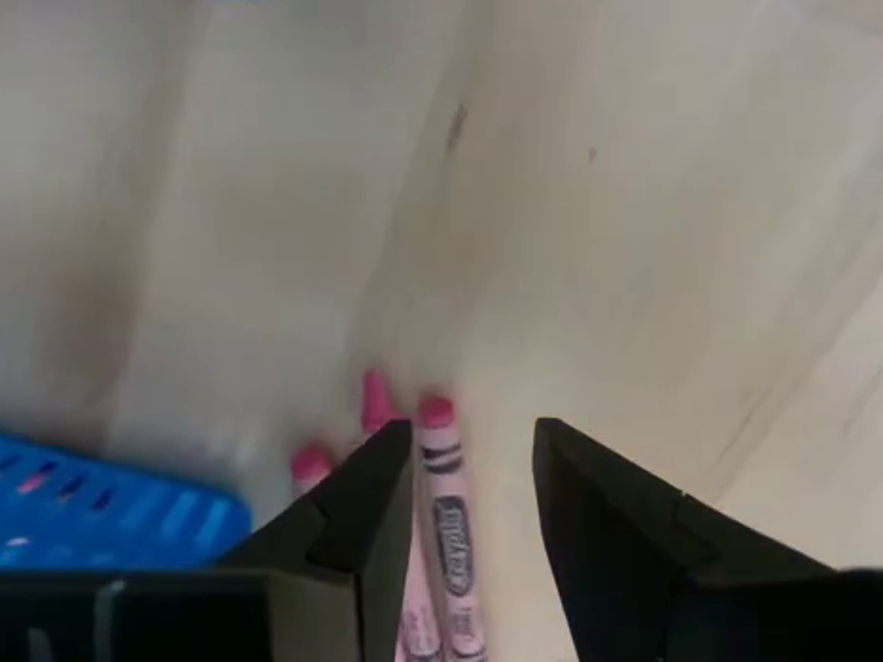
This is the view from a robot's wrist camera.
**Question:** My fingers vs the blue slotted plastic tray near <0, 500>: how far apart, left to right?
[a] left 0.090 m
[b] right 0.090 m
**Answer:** a

